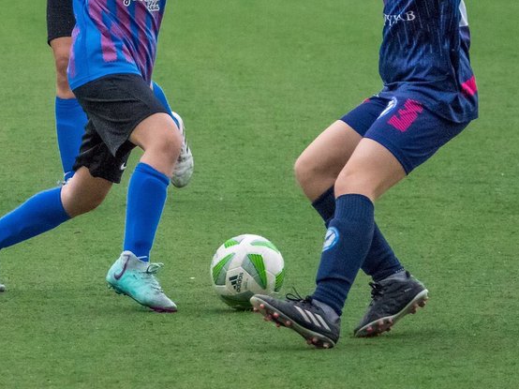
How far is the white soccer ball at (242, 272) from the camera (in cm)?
1036.7
